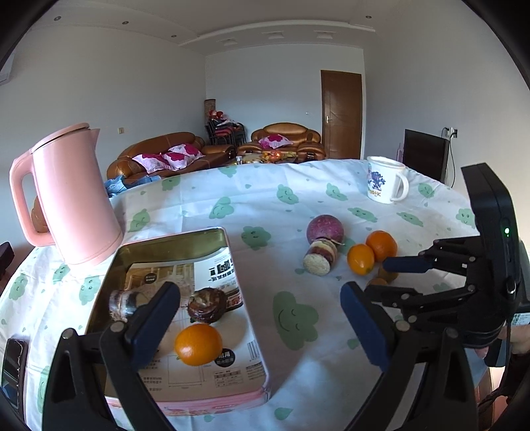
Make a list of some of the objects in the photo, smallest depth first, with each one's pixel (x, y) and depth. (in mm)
orange fruit: [198, 344], 125 mm
newspaper: [239, 369], 137 mm
orange fruit: [360, 258], 217 mm
orange fruit: [383, 245], 222 mm
purple round vegetable: [328, 226], 252 mm
rectangular metal tray: [199, 244], 258 mm
white mug: [385, 175], 377 mm
brown leather sofa: [215, 155], 3085 mm
pink floral pillow: [274, 141], 3311 mm
brown leather sofa: [307, 144], 3326 mm

